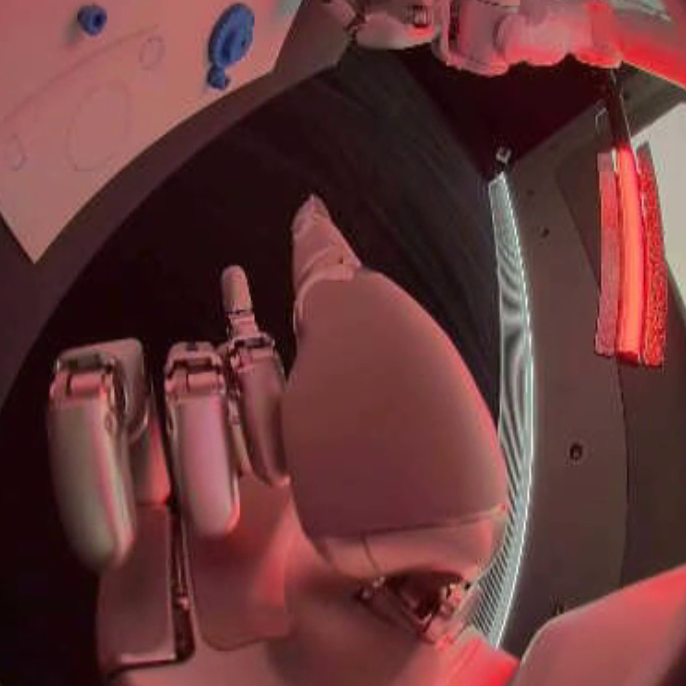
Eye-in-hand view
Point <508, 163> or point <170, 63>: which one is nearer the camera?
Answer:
Point <170, 63>.
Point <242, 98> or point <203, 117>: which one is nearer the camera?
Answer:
Point <203, 117>.
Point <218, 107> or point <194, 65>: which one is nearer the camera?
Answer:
Point <194, 65>.
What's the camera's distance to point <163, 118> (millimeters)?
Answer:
162 millimeters.
